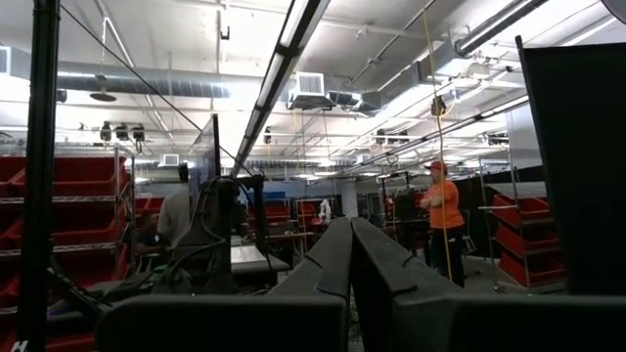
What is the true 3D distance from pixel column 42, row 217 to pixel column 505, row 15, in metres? Just about 3.13 metres.
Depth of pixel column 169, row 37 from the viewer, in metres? Approximately 2.97 metres.
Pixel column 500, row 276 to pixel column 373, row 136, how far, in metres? approx 2.74 metres
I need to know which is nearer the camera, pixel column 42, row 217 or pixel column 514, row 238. Pixel column 42, row 217 sits closer.
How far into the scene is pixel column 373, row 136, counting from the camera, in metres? About 5.30 metres from the camera.
